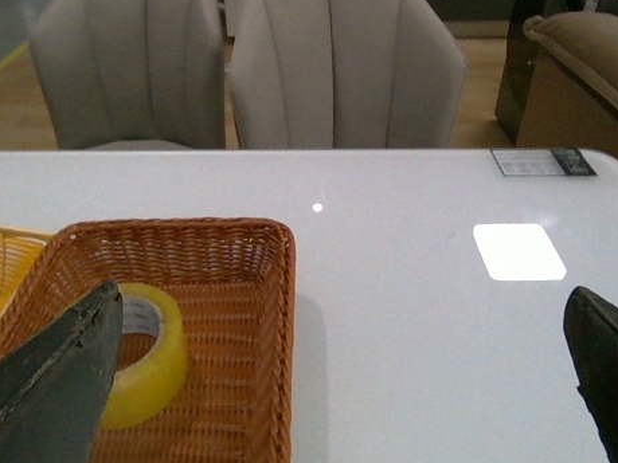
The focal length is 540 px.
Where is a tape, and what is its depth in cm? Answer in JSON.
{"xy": [148, 383], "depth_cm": 40.8}
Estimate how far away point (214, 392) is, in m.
0.45
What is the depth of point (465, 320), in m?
0.54
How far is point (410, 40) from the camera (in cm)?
103.0
